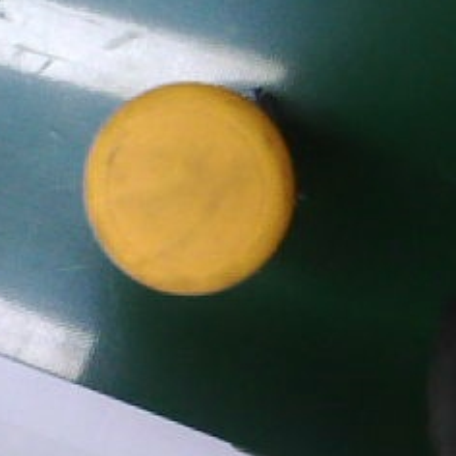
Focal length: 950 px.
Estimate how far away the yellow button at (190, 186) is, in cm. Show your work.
True size ≈ 3.9 cm
Endpoints: (190, 84), (190, 294)
Size in the image = 294 − 84 = 210 px
Depth = focal length × true size / size in the image = 950 × 3.9 / 210 = 17.6 cm
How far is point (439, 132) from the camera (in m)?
0.23
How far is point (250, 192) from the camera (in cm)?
17.0
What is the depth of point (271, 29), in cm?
23.9
